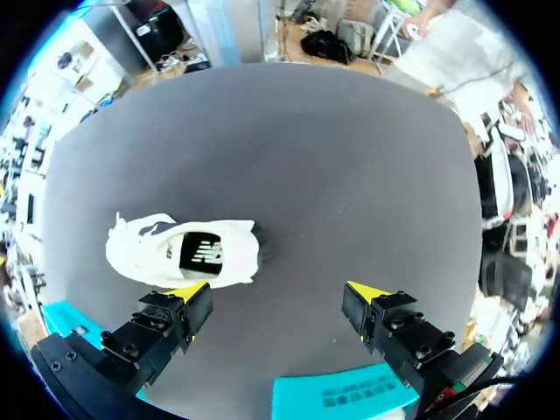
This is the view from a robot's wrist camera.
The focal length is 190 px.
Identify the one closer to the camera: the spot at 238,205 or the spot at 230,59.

the spot at 238,205

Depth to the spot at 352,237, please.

27.8 cm

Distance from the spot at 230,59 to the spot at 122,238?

70.3 cm

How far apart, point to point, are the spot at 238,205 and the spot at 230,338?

22.9 cm

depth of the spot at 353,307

8.5 cm

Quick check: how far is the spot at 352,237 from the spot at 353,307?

20.9 cm

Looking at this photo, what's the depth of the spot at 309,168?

28.7 cm

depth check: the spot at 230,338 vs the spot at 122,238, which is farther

the spot at 230,338

